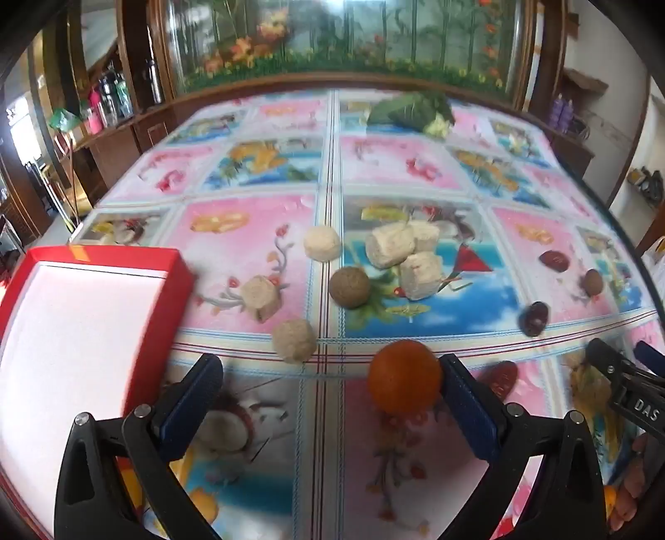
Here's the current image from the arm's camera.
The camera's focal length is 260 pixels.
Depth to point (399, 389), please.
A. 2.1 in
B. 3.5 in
B
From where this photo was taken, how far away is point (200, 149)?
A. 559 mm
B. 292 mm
B
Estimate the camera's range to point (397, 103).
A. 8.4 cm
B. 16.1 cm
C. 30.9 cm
C
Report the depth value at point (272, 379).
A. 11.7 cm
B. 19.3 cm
A
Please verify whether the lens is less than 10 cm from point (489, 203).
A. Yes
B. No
B
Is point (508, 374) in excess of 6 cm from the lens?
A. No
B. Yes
B
